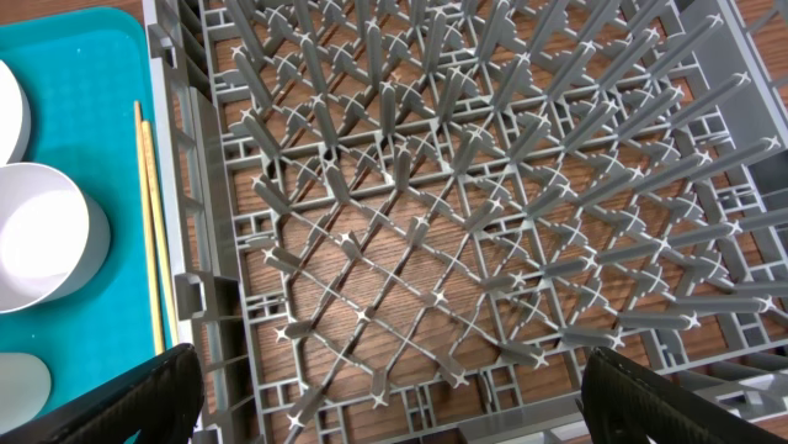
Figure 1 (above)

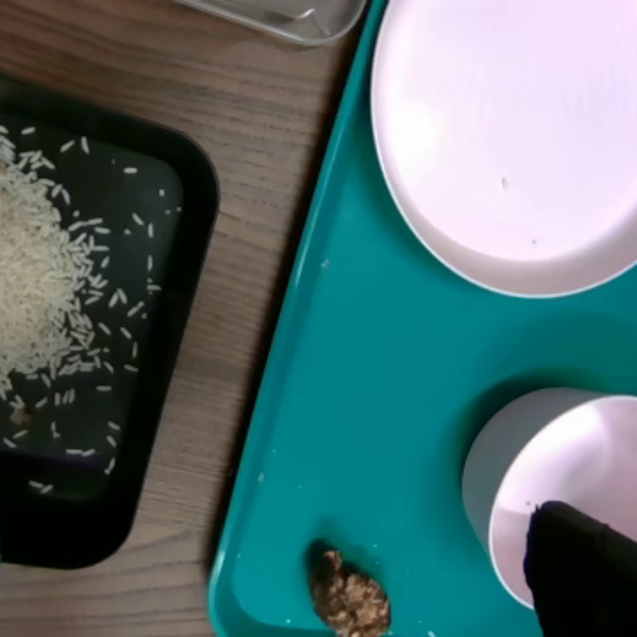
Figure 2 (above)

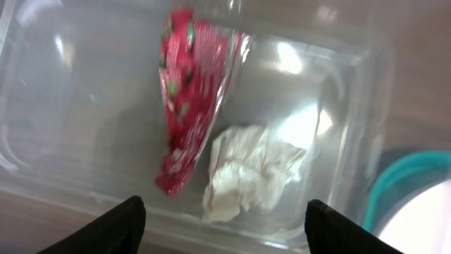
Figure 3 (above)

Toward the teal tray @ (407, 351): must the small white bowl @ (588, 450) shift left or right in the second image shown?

Left

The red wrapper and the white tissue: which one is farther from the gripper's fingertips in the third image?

The red wrapper

